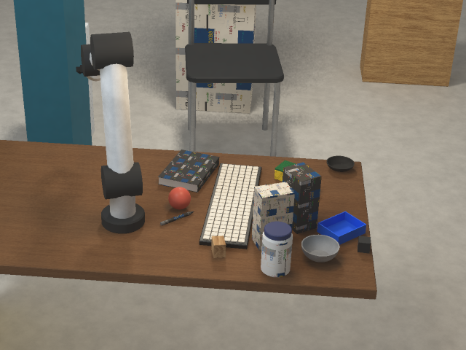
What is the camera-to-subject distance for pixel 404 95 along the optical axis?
15.836ft

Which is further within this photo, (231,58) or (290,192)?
(231,58)

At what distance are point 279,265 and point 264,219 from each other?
14.1cm

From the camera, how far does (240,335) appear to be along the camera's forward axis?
9.897 feet

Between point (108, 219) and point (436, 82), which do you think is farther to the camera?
point (436, 82)

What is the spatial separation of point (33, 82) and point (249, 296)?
1.151 metres

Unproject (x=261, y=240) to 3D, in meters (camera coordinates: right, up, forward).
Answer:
(0.074, -0.172, 2.278)

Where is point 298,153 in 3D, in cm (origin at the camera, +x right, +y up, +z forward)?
(32.1, 10.5, 419.8)

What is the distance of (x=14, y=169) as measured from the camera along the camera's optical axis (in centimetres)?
262.8

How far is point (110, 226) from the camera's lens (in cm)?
233.6

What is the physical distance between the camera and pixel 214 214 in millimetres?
2410

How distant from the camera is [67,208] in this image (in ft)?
8.030

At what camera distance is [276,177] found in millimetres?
2620

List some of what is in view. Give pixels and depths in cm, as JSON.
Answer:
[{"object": "ball", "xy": [179, 197], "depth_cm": 242.0}, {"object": "block", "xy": [364, 244], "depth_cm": 228.7}]

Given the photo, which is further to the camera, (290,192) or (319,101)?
(319,101)

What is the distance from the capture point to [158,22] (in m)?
5.722

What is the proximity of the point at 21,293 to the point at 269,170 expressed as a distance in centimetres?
112.5

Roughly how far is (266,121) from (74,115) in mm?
1257
